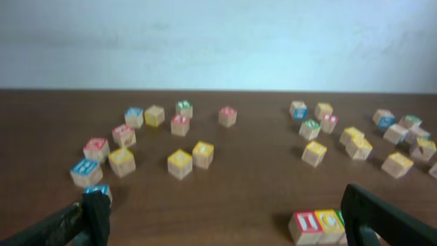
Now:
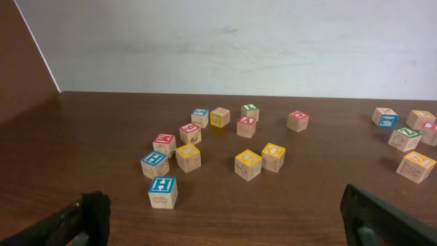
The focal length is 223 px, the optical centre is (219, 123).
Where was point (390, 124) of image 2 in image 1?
[301, 116]
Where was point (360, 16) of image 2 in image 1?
[279, 20]
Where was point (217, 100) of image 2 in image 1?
[152, 96]
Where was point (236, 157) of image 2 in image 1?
[169, 158]
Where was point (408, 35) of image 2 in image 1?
[316, 38]
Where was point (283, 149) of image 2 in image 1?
[212, 146]
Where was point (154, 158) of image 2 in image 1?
[85, 167]
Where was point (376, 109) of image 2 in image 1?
[292, 103]
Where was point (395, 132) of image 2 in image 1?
[303, 124]
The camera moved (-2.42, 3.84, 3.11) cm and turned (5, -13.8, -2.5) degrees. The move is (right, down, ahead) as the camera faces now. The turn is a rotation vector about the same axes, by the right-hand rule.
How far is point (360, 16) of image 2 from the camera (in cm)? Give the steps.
In image 1: (279, 20)
Lens distortion: small
With the camera's turn undone = (279, 20) rotated by (-5, 13.8, 2.5) degrees = (343, 38)
Shift in y = 38 - 16 = 22 px
Pixels from centre = 38 - 123 = -85 px
Depth = (focal length * move down - pixels from centre * move ahead) / shift = (223 * 3.84 - (-85) * 3.11) / 22 = (856.32 - (-264.35)) / 22 = 1120.67 / 22 = 50.9 cm
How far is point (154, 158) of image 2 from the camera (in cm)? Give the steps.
In image 1: (85, 167)
Lens distortion: small
With the camera's turn undone = (85, 167) rotated by (-5, 13.8, 2.5) degrees = (146, 178)
Shift in y = 178 - 158 = 20 px
Pixels from centre = 178 - 123 = 55 px
Depth = (focal length * move down - pixels from centre * move ahead) / shift = (223 * 3.84 - 55 * 3.11) / 20 = (856.32 - 171.05) / 20 = 685.27 / 20 = 34.3 cm
